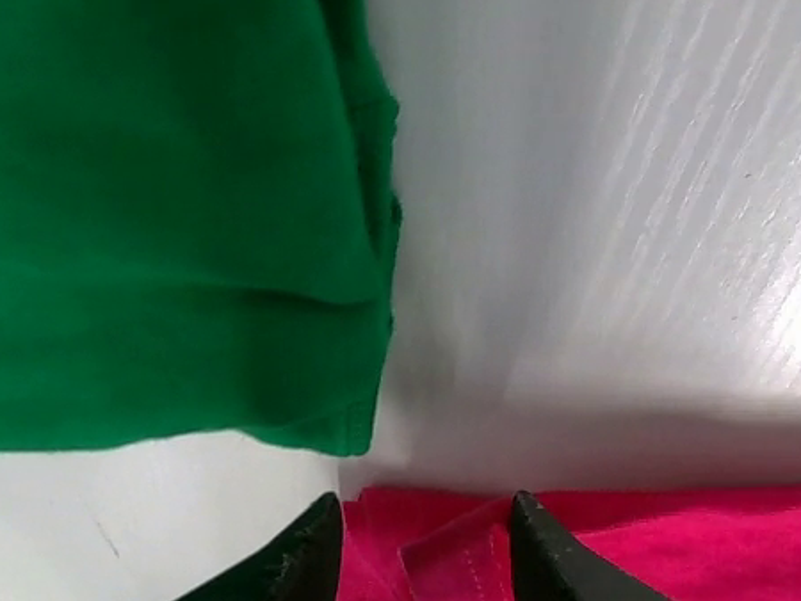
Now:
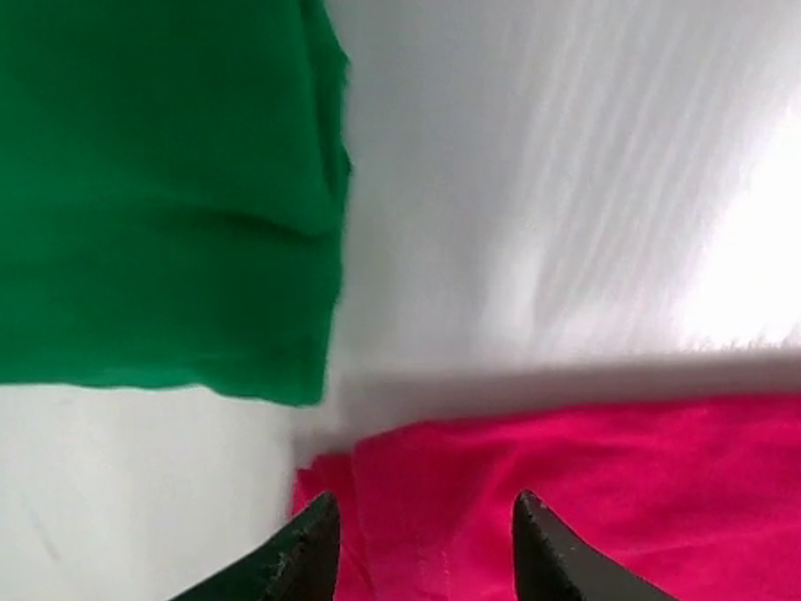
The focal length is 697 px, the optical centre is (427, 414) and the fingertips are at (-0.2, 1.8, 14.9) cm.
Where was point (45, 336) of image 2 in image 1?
[71, 407]
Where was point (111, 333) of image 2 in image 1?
[140, 406]
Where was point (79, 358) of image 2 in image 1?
[108, 428]
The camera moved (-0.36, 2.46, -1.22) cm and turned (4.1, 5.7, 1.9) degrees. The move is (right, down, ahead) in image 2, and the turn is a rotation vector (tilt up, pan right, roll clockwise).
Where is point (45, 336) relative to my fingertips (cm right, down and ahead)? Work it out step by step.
Same point in image 1: (71, 407)
Lens distortion: small
With the camera's turn undone = (71, 407) rotated by (-4.1, -5.7, -1.9) degrees = (-22, 472)
Shift in y = 472 − 336 = 136 px
Pixels from centre = 472 − 414 = 58 px
Depth = (focal length × move down − pixels from centre × move ahead) ÷ shift = (697 × 2.46 − 58 × (-1.22)) ÷ 136 = (1714.62 − (-70.76)) ÷ 136 = 1785.38 ÷ 136 = 13.1 cm
Right of the camera = (x − centre x) × depth ÷ focal length = (45 − 427) × 13.1 ÷ 697 = -7.2 cm
Down from the camera = (y − centre y) × depth ÷ focal length = (336 − 414) × 13.1 ÷ 697 = -1.5 cm
From the fingertips = (right, down, depth) − fingertips = (-7.2, -1.5, 13.1) − (-0.2, 1.8, 14.9) = (-7.0, -3.3, -1.8) cm
Between the fingers? no
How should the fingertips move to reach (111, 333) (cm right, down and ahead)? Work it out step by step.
Same point in image 1: (140, 406)
Lens distortion: small
With the camera's turn undone = (140, 406) rotated by (-4.1, -5.7, -1.9) degrees = (55, 468)
Shift in y = 468 − 333 = 135 px
Pixels from centre = 468 − 414 = 54 px
Depth = (focal length × move down − pixels from centre × move ahead) ÷ shift = (697 × 2.46 − 54 × (-1.22)) ÷ 135 = (1714.62 − (-65.88)) ÷ 135 = 1780.5 ÷ 135 = 13.2 cm
Right of the camera = (x − centre x) × depth ÷ focal length = (111 − 427) × 13.2 ÷ 697 = -6.0 cm
Down from the camera = (y − centre y) × depth ÷ focal length = (333 − 414) × 13.2 ÷ 697 = -1.5 cm
From the fingertips = (right, down, depth) − fingertips = (-6.0, -1.5, 13.2) − (-0.2, 1.8, 14.9) = (-5.8, -3.3, -1.7) cm
Between the fingers? no
